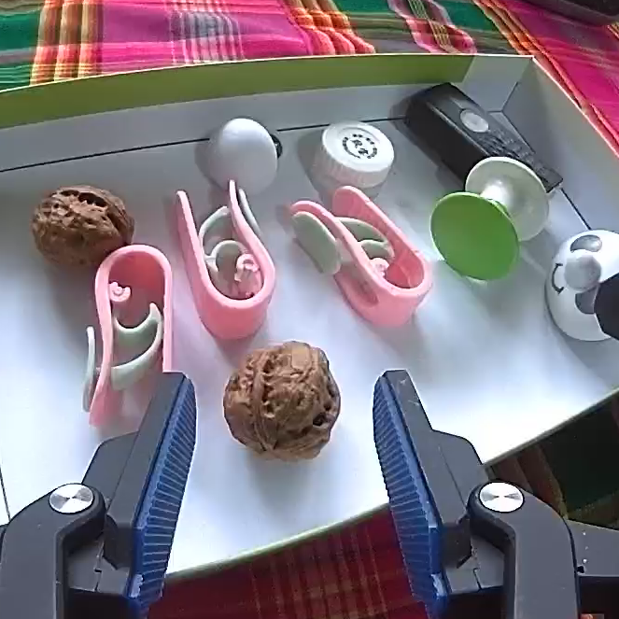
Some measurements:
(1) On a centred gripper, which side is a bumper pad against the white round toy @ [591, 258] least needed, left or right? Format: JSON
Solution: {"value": "left"}
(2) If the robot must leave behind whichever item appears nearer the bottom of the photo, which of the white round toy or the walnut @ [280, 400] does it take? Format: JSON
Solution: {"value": "the white round toy"}
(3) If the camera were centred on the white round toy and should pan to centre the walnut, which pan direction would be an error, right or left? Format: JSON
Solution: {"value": "right"}
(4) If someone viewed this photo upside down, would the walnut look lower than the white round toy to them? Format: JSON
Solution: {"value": "no"}
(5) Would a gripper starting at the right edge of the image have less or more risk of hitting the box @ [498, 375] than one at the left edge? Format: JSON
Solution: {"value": "more"}
